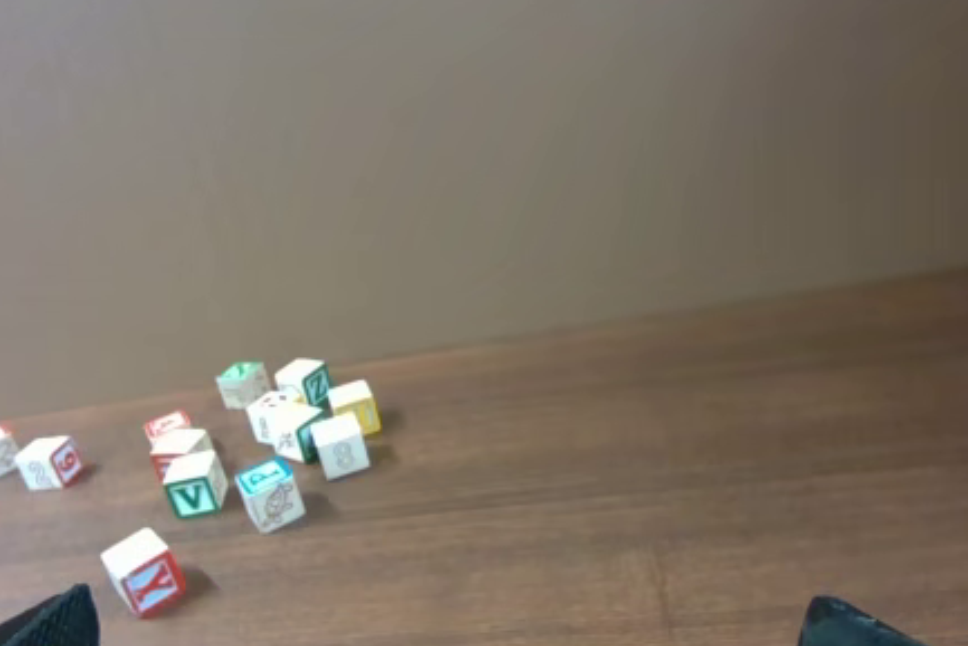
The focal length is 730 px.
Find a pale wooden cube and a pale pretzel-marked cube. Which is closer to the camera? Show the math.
Pale wooden cube: at (267, 488), depth ≈ 43.1 cm
Pale pretzel-marked cube: at (336, 432), depth ≈ 47.7 cm
Depths: 43.1 < 47.7
Closer: pale wooden cube
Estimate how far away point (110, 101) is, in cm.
56.0
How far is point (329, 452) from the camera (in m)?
0.475
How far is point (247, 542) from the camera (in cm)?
43.2
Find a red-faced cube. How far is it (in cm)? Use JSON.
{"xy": [48, 459], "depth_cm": 53.2}
